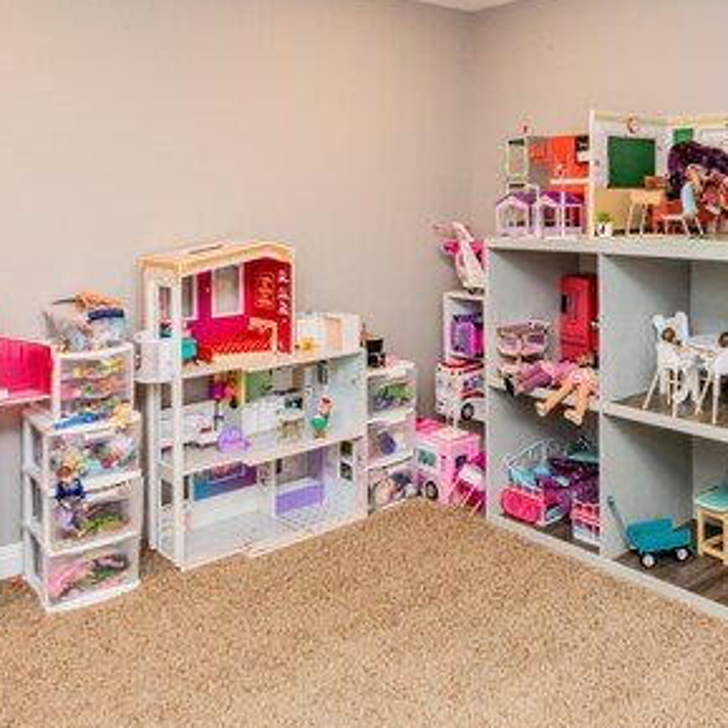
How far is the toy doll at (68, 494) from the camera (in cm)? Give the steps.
Edge pixels: (70, 462), (70, 534)
Physical size ≈ 23.6 cm
Apparent size = 534 - 462 = 72 px
Focal length ≈ 910 px
Distance from the camera = focal length * physical size / apparent size = 910 * 23.6 / 72 = 298.3 cm
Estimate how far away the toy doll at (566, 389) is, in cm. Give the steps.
Edge pixels: (579, 357), (578, 425)
Physical size ≈ 25.4 cm
Apparent size = sqrt((579 - 578)^2 + (425 - 357)^2) = 68 px
Distance from the camera = focal length * physical size / apparent size = 910 * 25.4 / 68 = 339.9 cm
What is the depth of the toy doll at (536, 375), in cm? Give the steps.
Edge pixels: (504, 377), (576, 367)
Physical size ≈ 29.3 cm
Apparent size = sqrt((576 - 504)^2 + (377 - 367)^2) = 73 px
Distance from the camera = focal length * physical size / apparent size = 910 * 29.3 / 73 = 365.2 cm
